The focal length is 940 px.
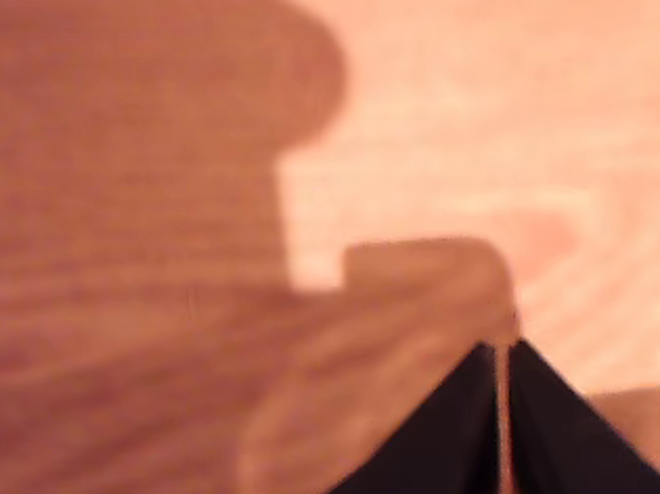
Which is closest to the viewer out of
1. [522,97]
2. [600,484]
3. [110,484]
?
[600,484]

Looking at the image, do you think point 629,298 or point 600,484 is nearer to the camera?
point 600,484

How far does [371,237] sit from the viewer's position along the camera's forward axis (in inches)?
6.75

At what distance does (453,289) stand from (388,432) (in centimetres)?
2.7

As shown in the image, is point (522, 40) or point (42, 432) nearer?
point (42, 432)

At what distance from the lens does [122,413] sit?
0.528 ft

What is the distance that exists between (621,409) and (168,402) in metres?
0.080

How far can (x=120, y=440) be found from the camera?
160mm

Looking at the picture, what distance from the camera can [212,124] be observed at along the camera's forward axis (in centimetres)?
17.2

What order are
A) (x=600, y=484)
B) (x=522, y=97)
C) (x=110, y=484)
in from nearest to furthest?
(x=600, y=484)
(x=110, y=484)
(x=522, y=97)

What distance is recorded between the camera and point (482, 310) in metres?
0.172

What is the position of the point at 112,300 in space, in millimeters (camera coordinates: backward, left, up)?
(-164, 35, -8)

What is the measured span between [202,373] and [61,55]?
2.35 inches

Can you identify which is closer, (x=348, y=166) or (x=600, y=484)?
(x=600, y=484)

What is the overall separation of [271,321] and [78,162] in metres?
0.042

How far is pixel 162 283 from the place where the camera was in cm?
16.5

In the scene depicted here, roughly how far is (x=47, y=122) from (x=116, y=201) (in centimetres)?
1.8

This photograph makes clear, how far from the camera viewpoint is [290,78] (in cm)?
17.5

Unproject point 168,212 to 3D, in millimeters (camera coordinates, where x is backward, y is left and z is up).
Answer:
(-168, 27, 6)

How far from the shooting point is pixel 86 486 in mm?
158

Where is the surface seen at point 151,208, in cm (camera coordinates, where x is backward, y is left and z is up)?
(-16.7, 3.0, 0.7)

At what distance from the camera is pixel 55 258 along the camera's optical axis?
0.164m

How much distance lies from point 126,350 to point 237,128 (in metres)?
0.042
